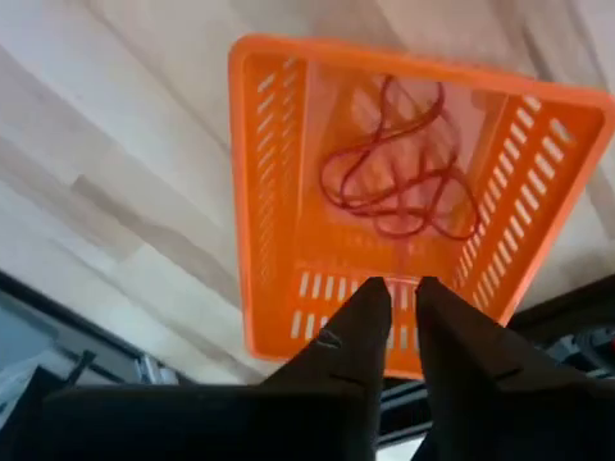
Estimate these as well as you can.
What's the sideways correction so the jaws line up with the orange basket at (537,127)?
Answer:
right 0.051 m
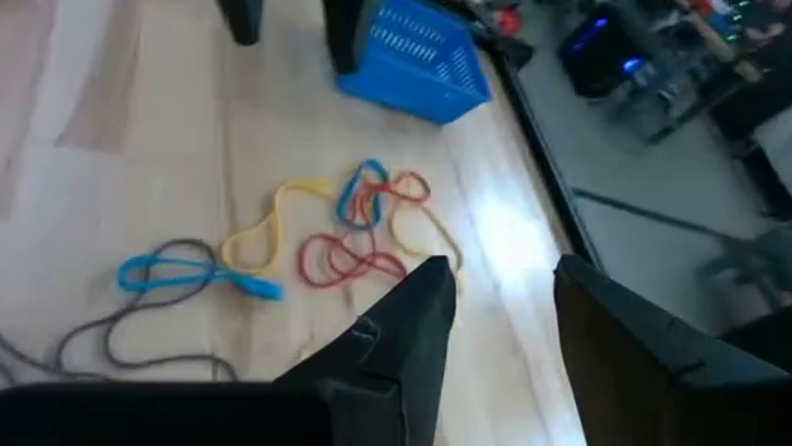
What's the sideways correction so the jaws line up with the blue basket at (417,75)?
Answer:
left 0.052 m
